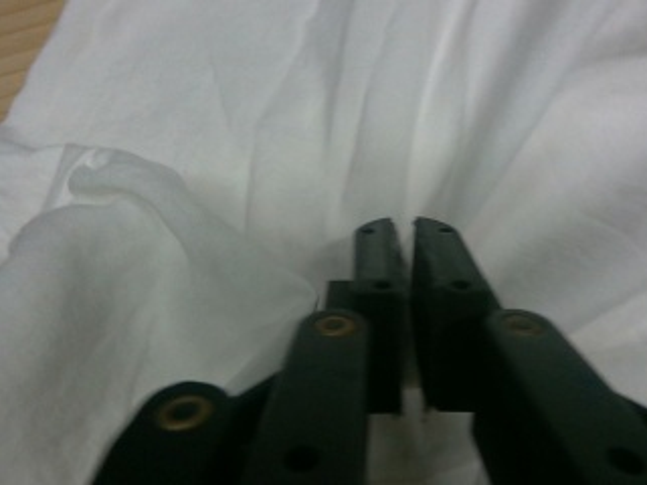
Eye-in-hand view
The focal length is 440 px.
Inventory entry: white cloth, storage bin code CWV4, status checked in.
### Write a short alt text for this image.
Black robot gripper above wrinkled white cloth.

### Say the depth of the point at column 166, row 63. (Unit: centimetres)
15.5

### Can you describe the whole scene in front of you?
White fabric with many folds and creases fills most of the view, and a bunched-up part of it lies on the left. The black fingers of a gripper reach in from the bottom, close together. A small patch of light brown, wood-like surface is visible in the top left corner.

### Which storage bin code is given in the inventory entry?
CWV4

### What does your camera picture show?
It shows a black two-fingered gripper over rumpled white fabric, with a bit of wood-like surface in the top left corner.

